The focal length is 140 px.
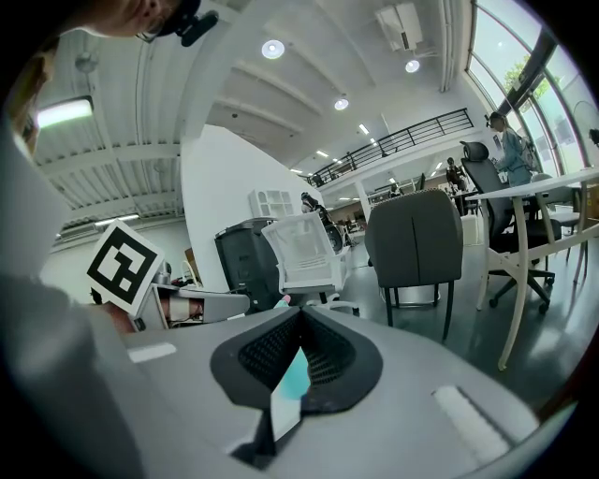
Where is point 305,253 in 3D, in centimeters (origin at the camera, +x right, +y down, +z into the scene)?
(3.8, 10.8, 95.5)

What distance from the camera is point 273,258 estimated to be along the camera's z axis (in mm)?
1384

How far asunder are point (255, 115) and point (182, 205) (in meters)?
3.989

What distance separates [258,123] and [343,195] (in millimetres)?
4517

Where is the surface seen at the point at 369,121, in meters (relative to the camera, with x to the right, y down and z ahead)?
(2.753, -4.631, 4.328)

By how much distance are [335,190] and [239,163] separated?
3886 mm

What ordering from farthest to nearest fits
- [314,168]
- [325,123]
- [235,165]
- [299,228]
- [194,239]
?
[314,168], [325,123], [235,165], [194,239], [299,228]

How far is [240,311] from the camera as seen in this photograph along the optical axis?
0.537 feet

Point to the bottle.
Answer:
(293,375)

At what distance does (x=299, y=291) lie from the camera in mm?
947

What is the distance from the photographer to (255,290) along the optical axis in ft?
4.124

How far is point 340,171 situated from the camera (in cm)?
559.4

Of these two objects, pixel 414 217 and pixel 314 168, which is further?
pixel 314 168

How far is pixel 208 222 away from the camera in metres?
1.397

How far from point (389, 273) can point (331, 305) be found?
2.243 feet

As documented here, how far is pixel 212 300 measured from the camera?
13.5cm

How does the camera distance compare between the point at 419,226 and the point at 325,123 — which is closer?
the point at 419,226

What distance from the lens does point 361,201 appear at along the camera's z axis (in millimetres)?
4867
